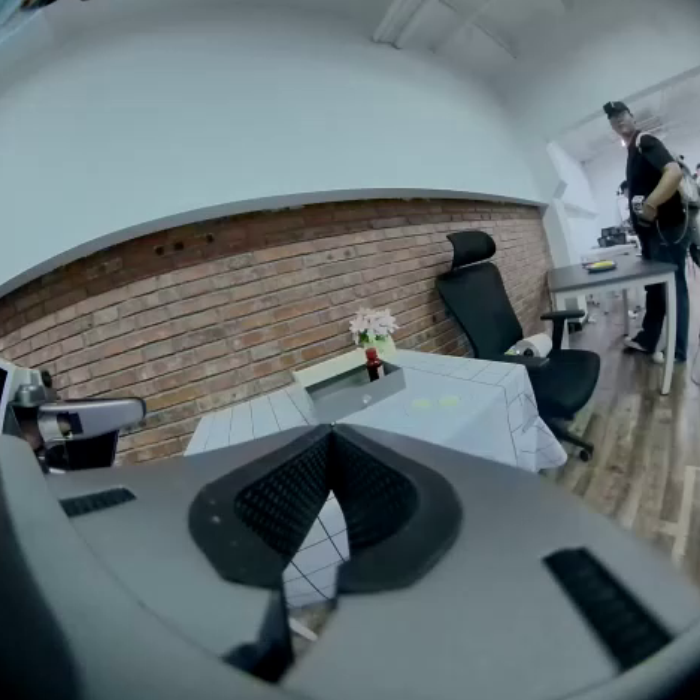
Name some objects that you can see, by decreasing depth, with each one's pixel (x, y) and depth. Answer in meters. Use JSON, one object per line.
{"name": "small dark red bottle", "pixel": [373, 364], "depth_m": 0.598}
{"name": "gray tray", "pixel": [335, 399], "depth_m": 0.494}

